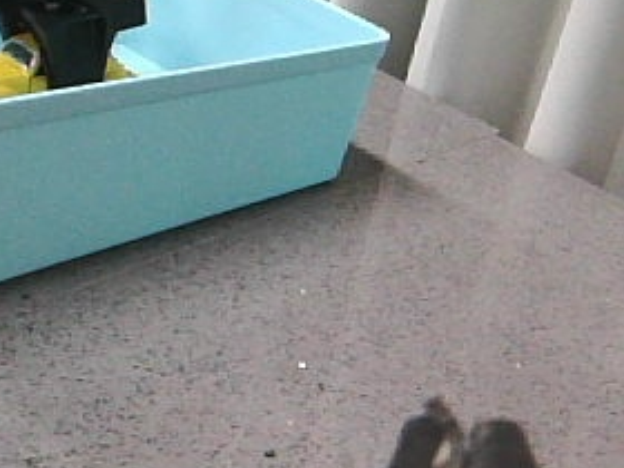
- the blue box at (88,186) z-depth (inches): 21.4
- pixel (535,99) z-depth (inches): 32.8
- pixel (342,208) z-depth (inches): 26.6
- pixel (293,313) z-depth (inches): 22.3
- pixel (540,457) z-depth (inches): 19.7
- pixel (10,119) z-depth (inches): 19.2
